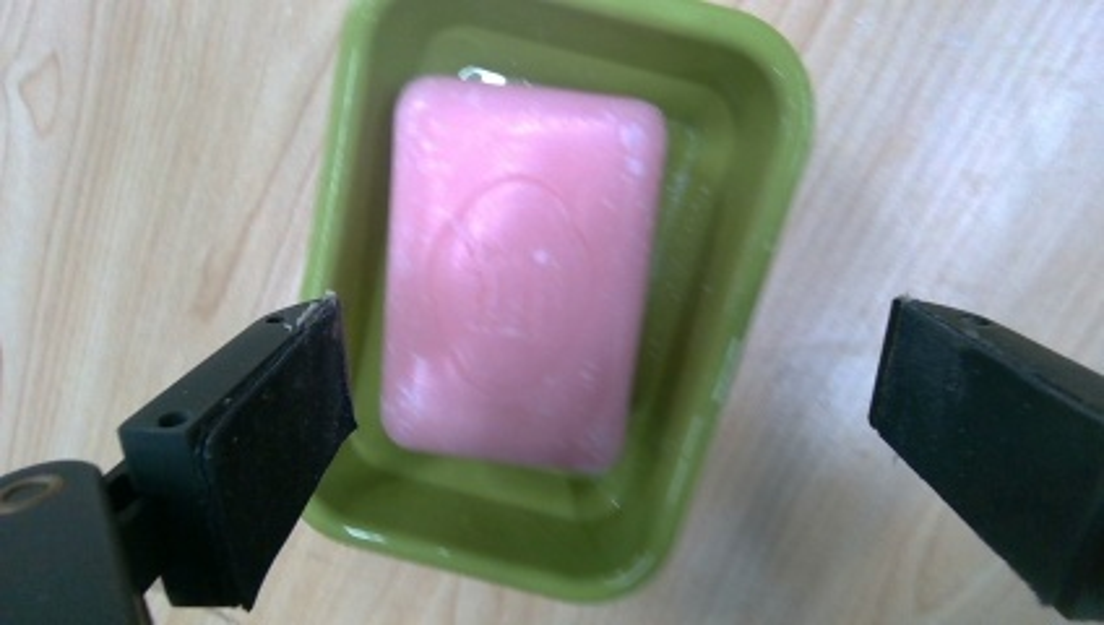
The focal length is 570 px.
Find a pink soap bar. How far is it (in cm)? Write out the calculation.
Location: (527, 175)
Endpoints: (489, 460), (535, 90)
Size in the image = √((535 − 489)² + (460 − 90)²) = 373 px
Physical size ≈ 7.5 cm
Depth = focal length × physical size ÷ size in the image = 570 × 7.5 ÷ 373 = 11.5 cm
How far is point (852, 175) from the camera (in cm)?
14.0
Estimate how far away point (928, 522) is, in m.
0.158
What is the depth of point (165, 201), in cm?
15.3
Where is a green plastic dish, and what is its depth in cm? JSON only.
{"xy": [561, 535], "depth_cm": 13.8}
